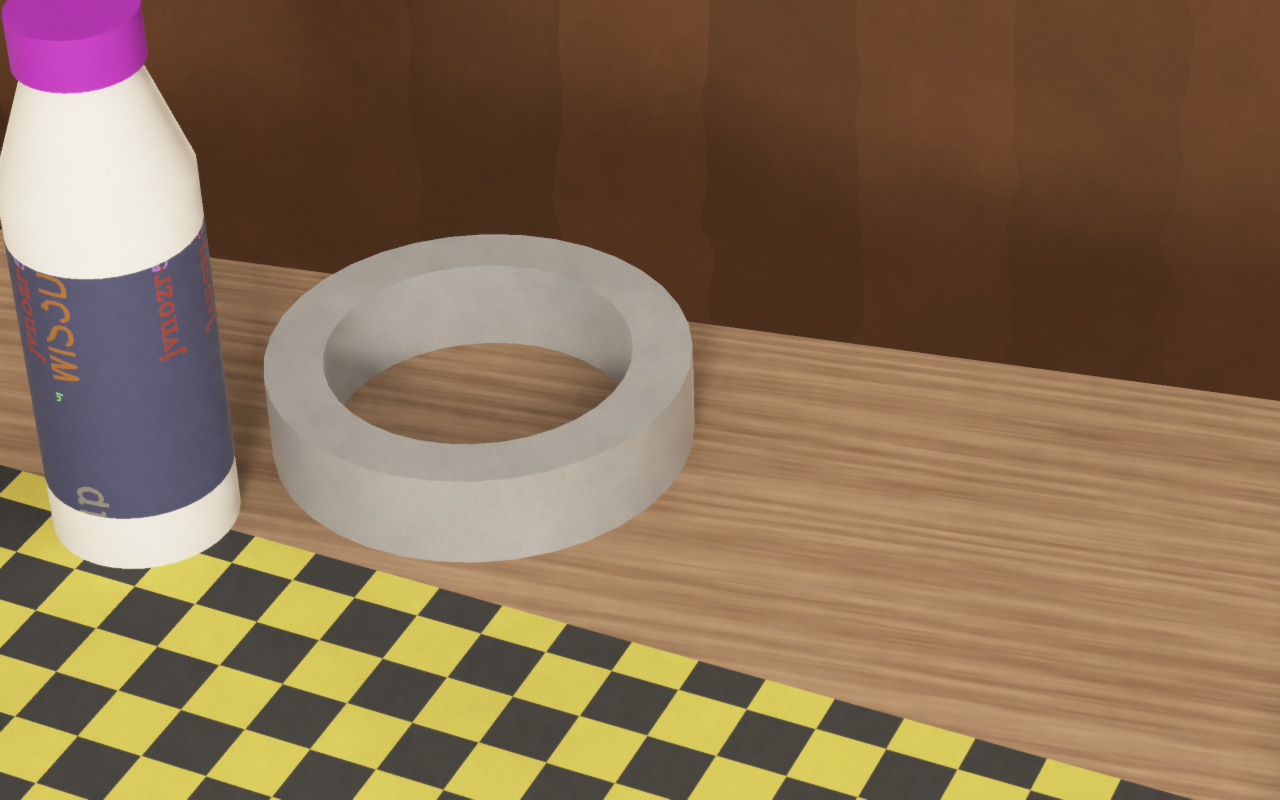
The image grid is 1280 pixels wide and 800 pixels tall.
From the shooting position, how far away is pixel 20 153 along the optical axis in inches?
28.02

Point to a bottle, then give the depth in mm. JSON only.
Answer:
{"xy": [113, 291], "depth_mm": 721}

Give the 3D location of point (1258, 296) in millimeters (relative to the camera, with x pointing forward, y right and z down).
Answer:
(1071, 204, -34)

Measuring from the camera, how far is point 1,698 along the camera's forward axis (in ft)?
2.40

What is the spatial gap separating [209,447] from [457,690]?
8.7 cm

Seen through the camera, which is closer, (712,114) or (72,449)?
(72,449)

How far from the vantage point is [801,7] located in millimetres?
1054

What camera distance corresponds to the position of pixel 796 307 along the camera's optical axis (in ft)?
3.69

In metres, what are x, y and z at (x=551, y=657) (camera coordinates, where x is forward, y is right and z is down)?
(0.736, -0.020, 0.058)

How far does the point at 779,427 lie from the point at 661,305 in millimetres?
42

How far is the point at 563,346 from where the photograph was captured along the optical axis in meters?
0.83

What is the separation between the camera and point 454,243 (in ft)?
2.73

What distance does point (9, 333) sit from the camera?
849 mm

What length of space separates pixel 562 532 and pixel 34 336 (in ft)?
0.43

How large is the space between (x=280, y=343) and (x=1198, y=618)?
23.3cm

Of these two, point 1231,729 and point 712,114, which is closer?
point 1231,729

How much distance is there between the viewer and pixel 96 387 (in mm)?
736
